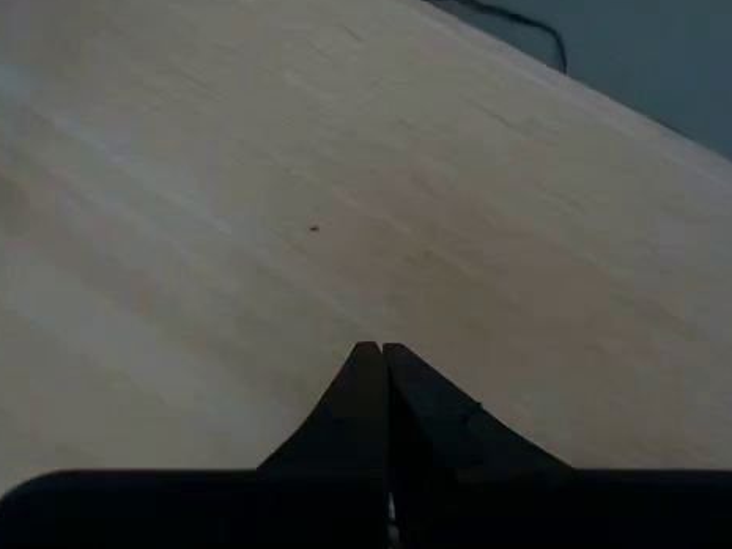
What's the distance to the shelf plank at pixel (301, 225) from the camera position?
a) 0.132 m
b) 0.085 m
c) 0.205 m
a
What's the distance to the point at (405, 261) from the camera position?
a) 0.130 m
b) 0.059 m
c) 0.088 m
d) 0.193 m
a
What's the distance to the point at (369, 318) from the camera position?
a) 0.094 m
b) 0.067 m
c) 0.134 m
d) 0.047 m
c
What's the distance to the point at (87, 316) from the camera position?
a) 0.092 m
b) 0.144 m
b
What's the distance to the point at (240, 147) from the camera position?
a) 0.062 m
b) 0.130 m
b
What's the distance to the point at (110, 338) from the camera position?
a) 0.066 m
b) 0.212 m
c) 0.098 m
d) 0.144 m
d
Find the depth of the point at (410, 140).
a) 0.033 m
b) 0.065 m
c) 0.125 m
d) 0.243 m
c
Say the depth of the point at (299, 211).
a) 0.071 m
b) 0.131 m
b
